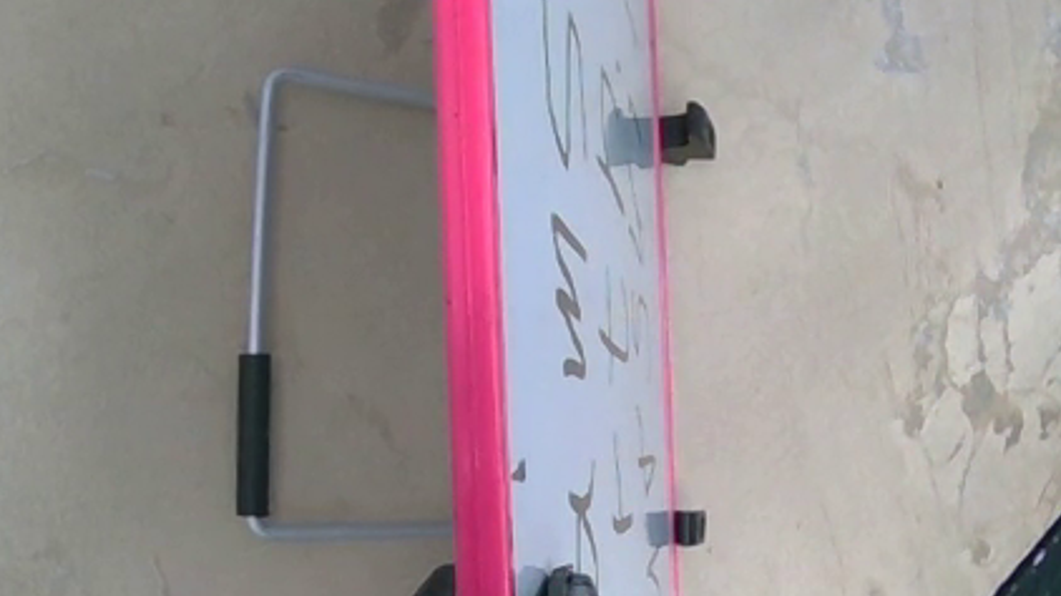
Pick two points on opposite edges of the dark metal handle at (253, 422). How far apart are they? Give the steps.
True size ≈ 5.3 cm
Edges: (253, 353), (253, 516)
Size in the image = 516 − 353 = 163 px
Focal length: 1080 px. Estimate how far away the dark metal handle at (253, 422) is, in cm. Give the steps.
Distance = focal length × true size ÷ size in the image = 1080 × 5.3 ÷ 163 = 35.1 cm
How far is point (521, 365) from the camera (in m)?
0.122
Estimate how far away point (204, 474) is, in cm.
34.9
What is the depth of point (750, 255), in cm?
45.8
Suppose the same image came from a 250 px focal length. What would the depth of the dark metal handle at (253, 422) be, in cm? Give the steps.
Distance = focal length × true size ÷ size in the image = 250 × 5.3 ÷ 163 = 8.1 cm
